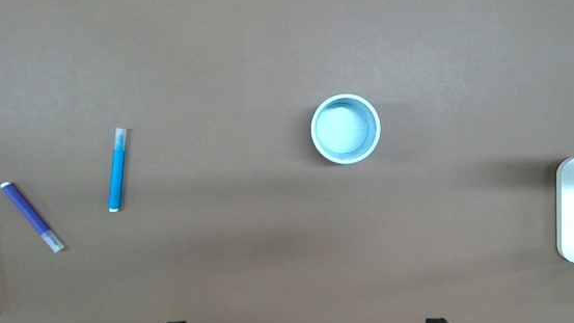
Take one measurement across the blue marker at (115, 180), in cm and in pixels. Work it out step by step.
True size ≈ 13.1 cm
Endpoints: (113, 211), (121, 127)
Apparent size = √((121 − 113)² + (211 − 127)²) = 84 px
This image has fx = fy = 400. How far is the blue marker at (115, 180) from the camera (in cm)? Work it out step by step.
Depth = focal length × true size ÷ apparent size = 400 × 13.1 ÷ 84 = 62.4 cm
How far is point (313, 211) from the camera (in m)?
0.633
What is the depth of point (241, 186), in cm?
62.8
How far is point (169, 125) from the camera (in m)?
0.615
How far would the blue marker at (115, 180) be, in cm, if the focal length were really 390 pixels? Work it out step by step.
Depth = focal length × true size ÷ apparent size = 390 × 13.1 ÷ 84 = 60.8 cm
